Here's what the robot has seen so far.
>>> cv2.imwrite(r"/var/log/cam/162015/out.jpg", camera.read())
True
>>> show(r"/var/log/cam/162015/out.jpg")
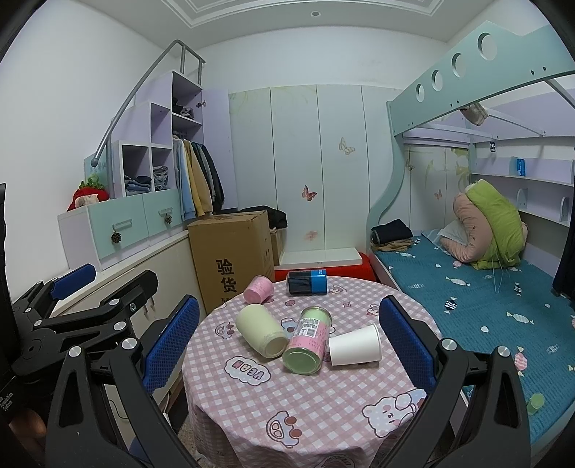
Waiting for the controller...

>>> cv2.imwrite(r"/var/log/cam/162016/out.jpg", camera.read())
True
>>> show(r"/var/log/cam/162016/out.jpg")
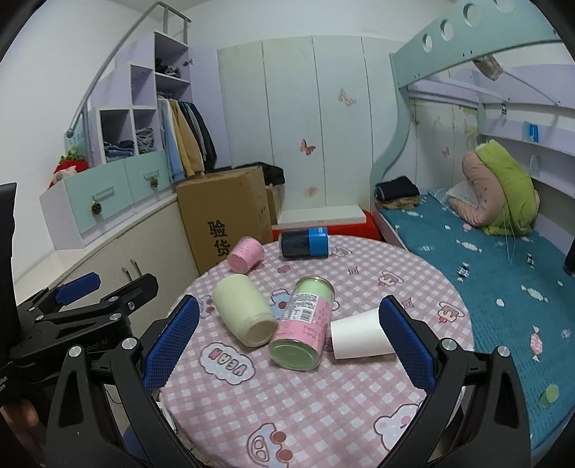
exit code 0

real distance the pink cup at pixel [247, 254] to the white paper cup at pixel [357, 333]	31.2 cm
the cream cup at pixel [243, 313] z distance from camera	29.5 cm
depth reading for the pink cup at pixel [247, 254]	49.4 cm
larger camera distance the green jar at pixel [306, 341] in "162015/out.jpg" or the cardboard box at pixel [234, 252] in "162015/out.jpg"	the cardboard box
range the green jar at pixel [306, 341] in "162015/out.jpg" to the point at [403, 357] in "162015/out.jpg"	29.3 cm
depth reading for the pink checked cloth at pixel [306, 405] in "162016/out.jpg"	21.3 cm
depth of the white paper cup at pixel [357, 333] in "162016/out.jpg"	24.9 cm
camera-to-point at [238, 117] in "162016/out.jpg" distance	160.8 cm
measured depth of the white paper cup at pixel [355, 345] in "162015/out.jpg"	33.6 cm
